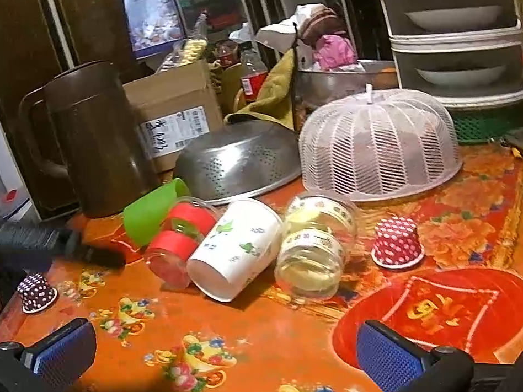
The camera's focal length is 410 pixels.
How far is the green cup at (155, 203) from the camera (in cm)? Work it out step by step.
True size ~ 9.8 cm
Endpoints: (127, 236), (178, 178)
Size in pixels = sqrt((178 - 127)**2 + (236 - 178)**2) = 77 px
Depth = focal length * true size / size in pixels = 410 * 9.8 / 77 = 52.2 cm
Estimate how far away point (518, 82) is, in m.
0.49
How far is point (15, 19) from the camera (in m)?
1.09
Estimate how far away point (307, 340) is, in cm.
30.8
